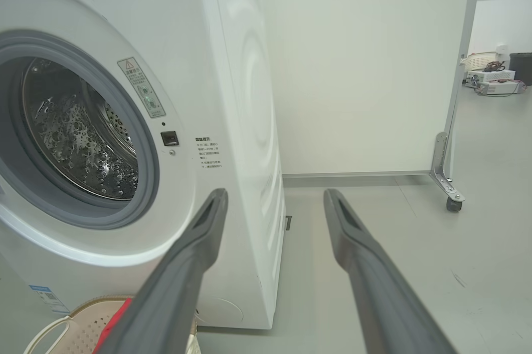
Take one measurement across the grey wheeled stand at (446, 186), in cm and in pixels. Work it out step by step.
True span ≈ 24.5 cm
Edges: (435, 142), (453, 211)
Apparent span = √((453 - 435)² + (211 - 142)²) = 71 px
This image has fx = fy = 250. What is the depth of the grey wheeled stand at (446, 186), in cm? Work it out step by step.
Depth = focal length · true span / apparent span = 250 · 24.5 / 71 = 86.3 cm
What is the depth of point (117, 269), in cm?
46.8
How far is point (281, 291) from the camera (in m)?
0.625
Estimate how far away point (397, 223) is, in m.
0.800
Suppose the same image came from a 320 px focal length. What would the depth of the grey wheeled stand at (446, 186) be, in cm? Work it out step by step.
Depth = focal length · true span / apparent span = 320 · 24.5 / 71 = 110.4 cm
